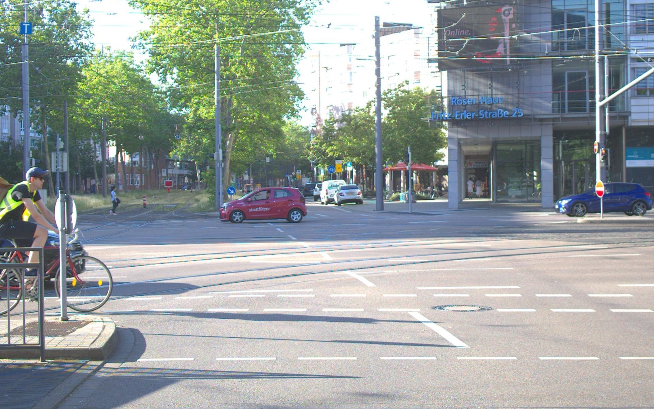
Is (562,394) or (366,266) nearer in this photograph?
(562,394)

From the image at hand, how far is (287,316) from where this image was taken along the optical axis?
13.7 meters

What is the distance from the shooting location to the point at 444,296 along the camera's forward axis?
15.9 m

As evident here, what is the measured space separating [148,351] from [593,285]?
347 inches

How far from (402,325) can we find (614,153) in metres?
47.3

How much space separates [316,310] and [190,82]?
6536cm

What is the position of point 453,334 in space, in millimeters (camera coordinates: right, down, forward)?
(1332, 1371, 12045)

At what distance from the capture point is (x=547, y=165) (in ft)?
230

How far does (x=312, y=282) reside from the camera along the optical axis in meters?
18.5

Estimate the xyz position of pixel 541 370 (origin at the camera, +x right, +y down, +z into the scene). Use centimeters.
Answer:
(180, 141, 972)

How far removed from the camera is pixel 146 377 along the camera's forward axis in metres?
9.49

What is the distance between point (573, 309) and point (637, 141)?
1977 inches

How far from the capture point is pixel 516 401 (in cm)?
828

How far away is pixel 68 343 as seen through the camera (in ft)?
34.7

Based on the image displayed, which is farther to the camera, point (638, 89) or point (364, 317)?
point (638, 89)

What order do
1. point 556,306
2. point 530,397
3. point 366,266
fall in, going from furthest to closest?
point 366,266, point 556,306, point 530,397

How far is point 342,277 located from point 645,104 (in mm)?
44479

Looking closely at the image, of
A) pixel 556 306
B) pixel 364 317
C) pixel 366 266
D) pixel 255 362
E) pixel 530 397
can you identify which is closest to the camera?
pixel 530 397

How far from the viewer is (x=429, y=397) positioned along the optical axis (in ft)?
27.9

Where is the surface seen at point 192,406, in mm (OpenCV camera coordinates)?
(-925, 1424, 8140)

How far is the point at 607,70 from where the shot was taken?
58.2 metres

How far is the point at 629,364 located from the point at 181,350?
160 inches
